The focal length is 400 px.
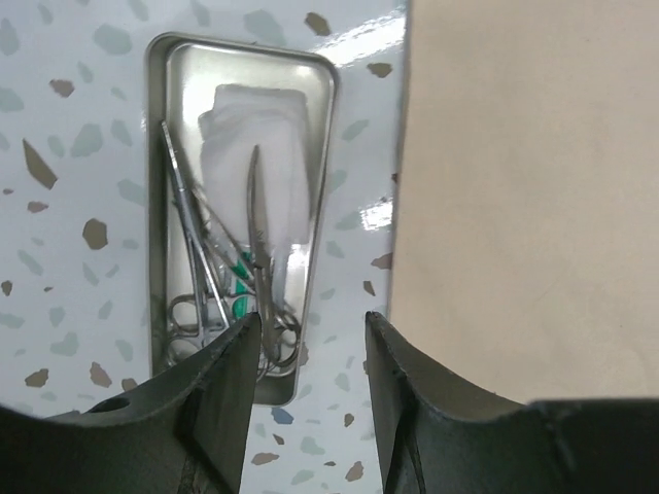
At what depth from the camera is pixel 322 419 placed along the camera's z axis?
29.1cm

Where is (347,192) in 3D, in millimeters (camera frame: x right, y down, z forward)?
(6, -33, 231)

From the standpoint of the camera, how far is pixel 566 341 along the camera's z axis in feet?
0.906

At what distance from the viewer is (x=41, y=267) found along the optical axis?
0.235 meters

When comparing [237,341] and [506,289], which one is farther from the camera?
[506,289]

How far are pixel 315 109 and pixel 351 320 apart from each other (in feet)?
0.433

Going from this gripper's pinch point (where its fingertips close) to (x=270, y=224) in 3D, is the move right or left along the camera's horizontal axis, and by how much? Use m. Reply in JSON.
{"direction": "left", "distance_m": 0.027}

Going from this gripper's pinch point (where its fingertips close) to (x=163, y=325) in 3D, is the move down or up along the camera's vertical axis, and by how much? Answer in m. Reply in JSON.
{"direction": "down", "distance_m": 0.022}

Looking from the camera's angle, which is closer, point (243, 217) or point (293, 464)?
point (243, 217)

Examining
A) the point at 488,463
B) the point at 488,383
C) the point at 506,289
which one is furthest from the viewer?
the point at 488,383

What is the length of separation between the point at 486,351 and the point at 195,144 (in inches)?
8.92

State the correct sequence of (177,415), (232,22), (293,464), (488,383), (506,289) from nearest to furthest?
(177,415)
(232,22)
(506,289)
(488,383)
(293,464)

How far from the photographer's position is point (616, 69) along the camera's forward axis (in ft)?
0.699

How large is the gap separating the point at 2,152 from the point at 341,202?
0.599 ft

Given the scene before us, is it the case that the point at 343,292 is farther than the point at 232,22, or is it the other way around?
the point at 343,292

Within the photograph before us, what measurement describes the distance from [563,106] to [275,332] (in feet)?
0.683

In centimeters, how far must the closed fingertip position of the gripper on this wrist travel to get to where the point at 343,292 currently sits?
10.7

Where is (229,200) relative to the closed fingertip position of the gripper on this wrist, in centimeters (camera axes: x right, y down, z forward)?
(-4.9, -5.1, 6.5)

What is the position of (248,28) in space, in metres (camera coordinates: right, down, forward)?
(-0.043, -0.110, 0.197)

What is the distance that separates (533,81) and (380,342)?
18.0 cm

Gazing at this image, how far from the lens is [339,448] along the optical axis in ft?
0.993

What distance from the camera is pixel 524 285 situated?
0.844 ft

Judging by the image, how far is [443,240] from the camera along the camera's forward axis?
0.241 metres

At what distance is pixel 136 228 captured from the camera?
230 mm

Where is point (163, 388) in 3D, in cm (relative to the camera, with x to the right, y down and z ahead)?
(-3.5, 2.8, 8.1)

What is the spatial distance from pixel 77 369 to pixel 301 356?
148 millimetres

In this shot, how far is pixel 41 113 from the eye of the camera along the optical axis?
20.5cm
